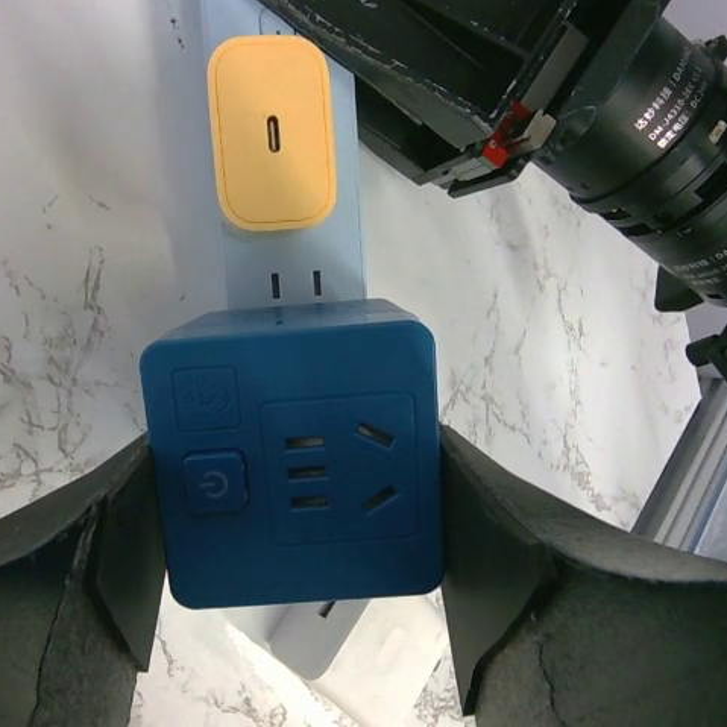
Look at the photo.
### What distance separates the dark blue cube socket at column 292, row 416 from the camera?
0.118 m

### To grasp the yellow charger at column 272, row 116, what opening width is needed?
0.029 m

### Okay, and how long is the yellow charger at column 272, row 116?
0.045 m

